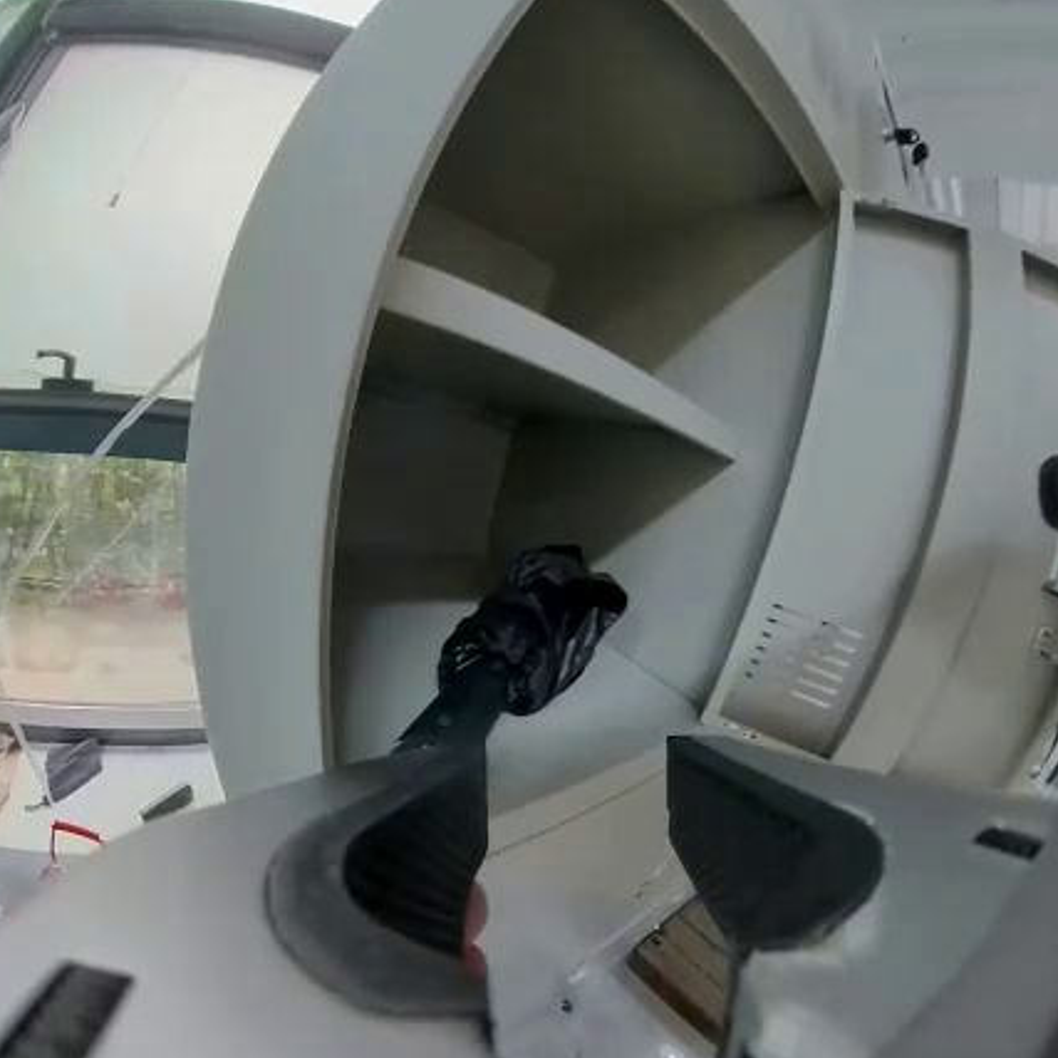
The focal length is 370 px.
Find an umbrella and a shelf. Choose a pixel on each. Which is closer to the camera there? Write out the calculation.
Umbrella: pixel (536, 628), depth ≈ 22.0 cm
Shelf: pixel (541, 370), depth ≈ 15.6 cm
Depths: 15.6 < 22.0
Closer: shelf
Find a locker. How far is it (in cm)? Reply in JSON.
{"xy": [281, 427], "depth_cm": 6.2}
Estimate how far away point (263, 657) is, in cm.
7.3
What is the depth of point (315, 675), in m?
0.083
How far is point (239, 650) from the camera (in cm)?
6.8
